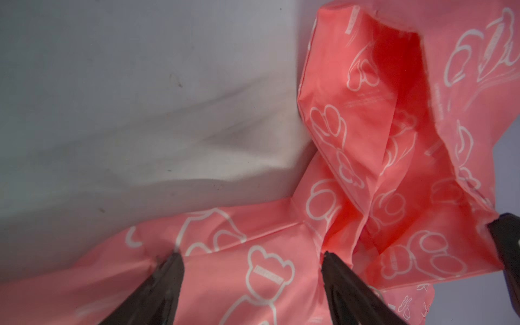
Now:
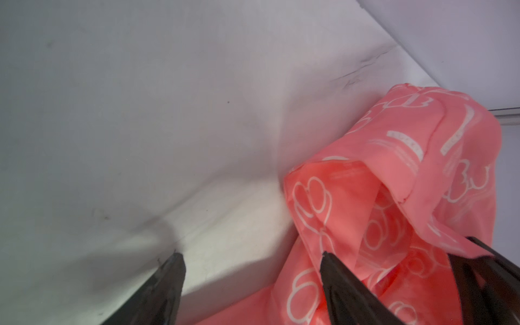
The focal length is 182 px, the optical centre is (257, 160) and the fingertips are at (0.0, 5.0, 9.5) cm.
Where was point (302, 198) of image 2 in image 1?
[318, 120]
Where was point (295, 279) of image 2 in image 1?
[313, 186]
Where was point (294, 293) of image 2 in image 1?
[312, 197]
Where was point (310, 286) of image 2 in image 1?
[327, 192]
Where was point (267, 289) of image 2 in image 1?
[287, 199]
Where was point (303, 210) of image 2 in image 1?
[320, 129]
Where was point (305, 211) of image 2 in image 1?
[322, 130]
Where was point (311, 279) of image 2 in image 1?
[328, 188]
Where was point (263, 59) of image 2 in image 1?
out of view
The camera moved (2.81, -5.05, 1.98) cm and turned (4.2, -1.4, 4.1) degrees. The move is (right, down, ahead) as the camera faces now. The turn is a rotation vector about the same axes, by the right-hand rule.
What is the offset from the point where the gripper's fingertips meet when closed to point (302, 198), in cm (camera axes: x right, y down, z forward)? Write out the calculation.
Same point in image 1: (318, 120)
Lens distortion: small, but non-square pixels can throw off triangulation
Estimated depth ≈ 13.1 cm
Right of the camera = (x - centre x) · depth / focal length = (302 - 257) · 13.1 / 182 = 3.2 cm
Down from the camera = (y - centre y) · depth / focal length = (198 - 160) · 13.1 / 182 = 2.7 cm
Offset = (right, down, depth) - fingertips = (3.2, 2.7, 13.1) - (0.0, 5.0, 9.5) = (3.2, -2.3, 3.6) cm
Between the fingers? no
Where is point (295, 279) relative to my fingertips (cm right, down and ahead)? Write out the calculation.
Same point in image 1: (313, 186)
Lens distortion: small
Corrected for the turn = (313, 186) rotated by (-4.2, 1.4, -4.1) degrees = (321, 196)
Parallax in y = 196 - 279 = -83 px
Pixels from centre = 196 - 160 = 36 px
Depth = (focal length · move down - pixels from centre · move ahead) / parallax = (182 · (-5.05) - 36 · 1.98) / (-83) = (-919.1 - 71.28) / (-83) = -990.38 / (-83) = 11.9 cm
Right of the camera ≈ 2.5 cm
Down from the camera ≈ 7.3 cm
Offset = (right, down, depth) - fingertips = (2.5, 7.3, 11.9) - (0.0, 5.0, 9.5) = (2.5, 2.3, 2.4) cm
Between the fingers? no
